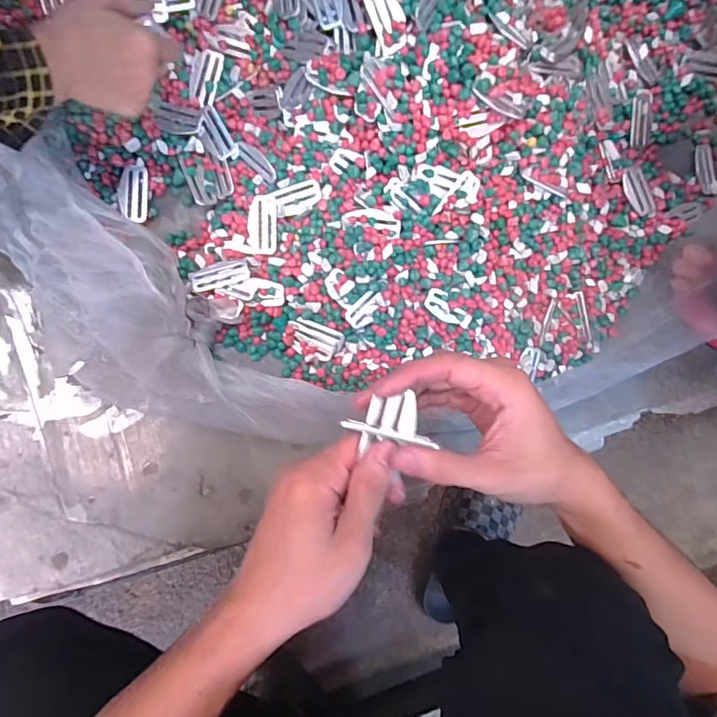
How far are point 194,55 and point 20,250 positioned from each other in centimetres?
27.1

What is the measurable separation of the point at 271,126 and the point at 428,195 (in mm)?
182

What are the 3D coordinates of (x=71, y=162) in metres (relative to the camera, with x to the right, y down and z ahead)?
(-0.293, -0.200, 0.495)

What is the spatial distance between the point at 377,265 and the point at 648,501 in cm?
60.3

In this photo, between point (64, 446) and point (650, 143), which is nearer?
point (64, 446)

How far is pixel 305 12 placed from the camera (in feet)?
1.620

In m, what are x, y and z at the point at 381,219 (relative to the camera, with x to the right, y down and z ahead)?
(0.024, -0.146, 0.508)

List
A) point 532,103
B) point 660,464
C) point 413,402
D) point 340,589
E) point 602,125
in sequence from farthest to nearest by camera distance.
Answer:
1. point 660,464
2. point 602,125
3. point 532,103
4. point 413,402
5. point 340,589

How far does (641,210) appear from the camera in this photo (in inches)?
22.94

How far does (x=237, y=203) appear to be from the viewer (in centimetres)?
52.2

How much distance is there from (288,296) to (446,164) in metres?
0.215

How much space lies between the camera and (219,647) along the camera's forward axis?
0.819ft

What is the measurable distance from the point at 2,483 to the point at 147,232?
0.305 meters

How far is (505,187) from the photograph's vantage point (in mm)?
510

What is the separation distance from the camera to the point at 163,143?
0.520m

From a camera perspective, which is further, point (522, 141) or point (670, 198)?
point (670, 198)

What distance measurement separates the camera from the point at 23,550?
50.6cm

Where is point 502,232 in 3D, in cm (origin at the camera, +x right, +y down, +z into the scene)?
(15.4, -13.5, 51.7)

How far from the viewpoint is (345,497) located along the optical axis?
10.56 inches

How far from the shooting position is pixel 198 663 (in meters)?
0.248

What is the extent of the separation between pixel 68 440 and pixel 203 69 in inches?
16.49

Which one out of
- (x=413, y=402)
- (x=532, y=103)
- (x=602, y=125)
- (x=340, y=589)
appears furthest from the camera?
(x=602, y=125)

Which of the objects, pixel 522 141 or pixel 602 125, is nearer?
pixel 522 141
